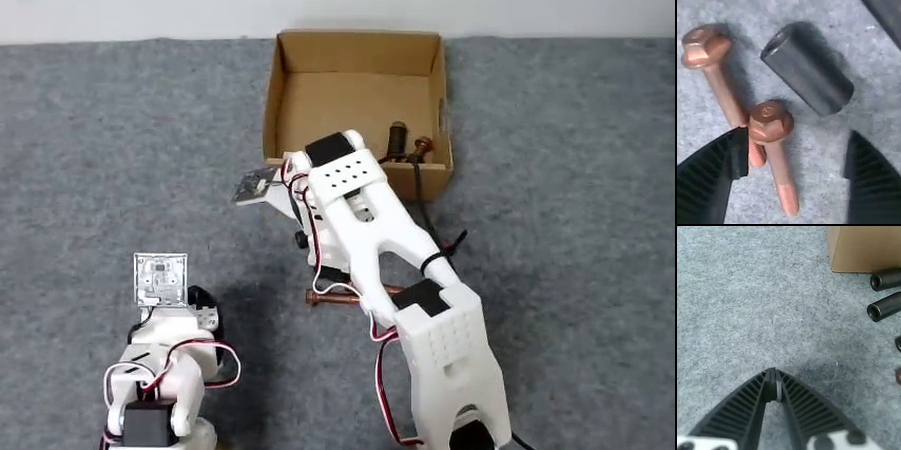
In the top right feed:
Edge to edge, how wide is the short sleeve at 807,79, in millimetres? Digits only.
19
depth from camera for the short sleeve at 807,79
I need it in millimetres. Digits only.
116
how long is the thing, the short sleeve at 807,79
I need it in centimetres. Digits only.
3.7
